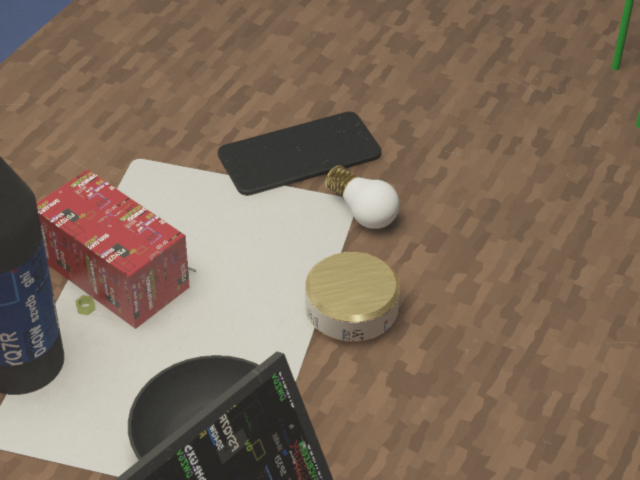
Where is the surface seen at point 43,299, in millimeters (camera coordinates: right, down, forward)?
(-226, 49, 1114)

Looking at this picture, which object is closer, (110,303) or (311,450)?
(311,450)

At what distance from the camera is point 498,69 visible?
149.6cm

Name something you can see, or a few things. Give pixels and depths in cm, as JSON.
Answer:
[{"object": "phone", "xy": [298, 153], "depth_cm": 137.9}, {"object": "can", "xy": [352, 296], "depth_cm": 120.6}]

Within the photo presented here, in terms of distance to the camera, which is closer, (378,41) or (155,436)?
(155,436)

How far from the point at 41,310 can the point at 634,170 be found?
621 millimetres

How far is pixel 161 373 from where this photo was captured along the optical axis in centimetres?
114.5

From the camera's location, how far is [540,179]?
137.1cm

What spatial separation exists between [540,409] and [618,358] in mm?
95

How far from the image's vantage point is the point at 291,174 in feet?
4.451

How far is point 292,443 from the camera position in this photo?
96.0cm

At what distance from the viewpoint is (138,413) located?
1.123m

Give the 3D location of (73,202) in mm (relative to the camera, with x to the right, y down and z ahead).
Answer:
(-223, -34, 1235)

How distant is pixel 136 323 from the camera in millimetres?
1217

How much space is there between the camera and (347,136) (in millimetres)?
1398

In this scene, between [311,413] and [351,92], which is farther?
[351,92]

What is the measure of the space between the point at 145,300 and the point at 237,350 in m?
0.093

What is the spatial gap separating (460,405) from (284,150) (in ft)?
1.153
